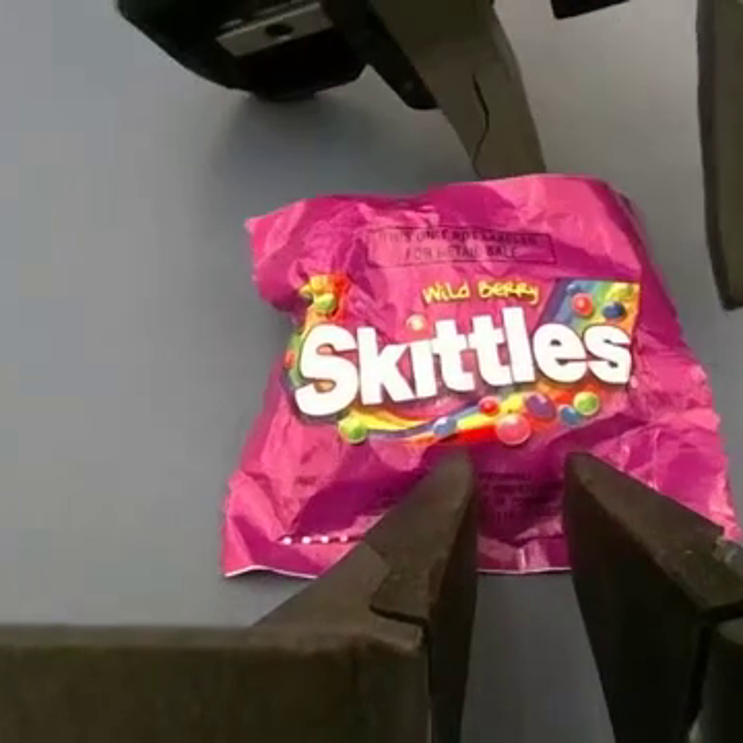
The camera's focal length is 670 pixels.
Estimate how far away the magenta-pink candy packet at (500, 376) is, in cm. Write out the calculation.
Real span ≈ 7.4 cm
Opposite edges: (265, 400), (692, 357)
Span in pixels = √((692 - 265)² + (400 - 357)²) = 429 px
Distance from the camera = focal length × real span / span in pixels = 670 × 7.4 / 429 = 11.6 cm
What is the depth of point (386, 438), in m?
0.106
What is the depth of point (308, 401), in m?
0.108
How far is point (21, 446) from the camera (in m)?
0.113
